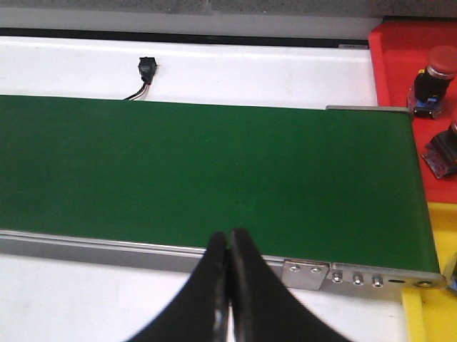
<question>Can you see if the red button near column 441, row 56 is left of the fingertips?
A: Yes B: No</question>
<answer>B</answer>
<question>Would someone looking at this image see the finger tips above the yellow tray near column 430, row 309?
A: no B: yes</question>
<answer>B</answer>
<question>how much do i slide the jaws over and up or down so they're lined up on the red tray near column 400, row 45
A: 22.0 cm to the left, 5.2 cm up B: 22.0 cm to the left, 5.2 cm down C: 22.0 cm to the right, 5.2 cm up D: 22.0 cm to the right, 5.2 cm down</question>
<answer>C</answer>
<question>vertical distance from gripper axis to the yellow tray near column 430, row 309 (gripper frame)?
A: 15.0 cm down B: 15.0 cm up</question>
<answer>A</answer>
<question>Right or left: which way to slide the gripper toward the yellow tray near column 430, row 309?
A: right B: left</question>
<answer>A</answer>
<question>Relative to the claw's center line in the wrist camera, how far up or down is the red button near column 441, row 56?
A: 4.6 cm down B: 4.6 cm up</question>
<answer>B</answer>
